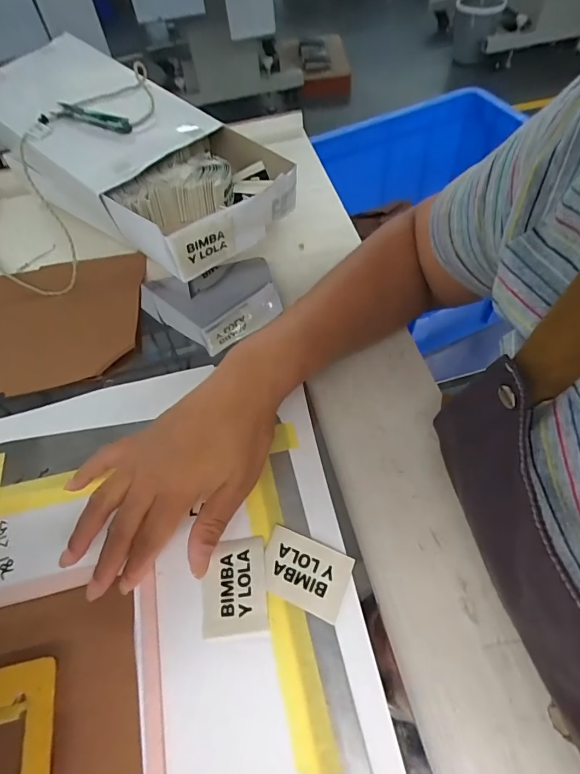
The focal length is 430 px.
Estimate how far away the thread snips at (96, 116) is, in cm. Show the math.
Endpoints: (52, 112), (131, 131)
True size ≈ 8.8 cm
Size in pixels = √((131 − 52)² + (131 − 112)²) = 81 px
Distance = focal length × true size / size in pixels = 430 × 8.8 / 81 = 46.7 cm
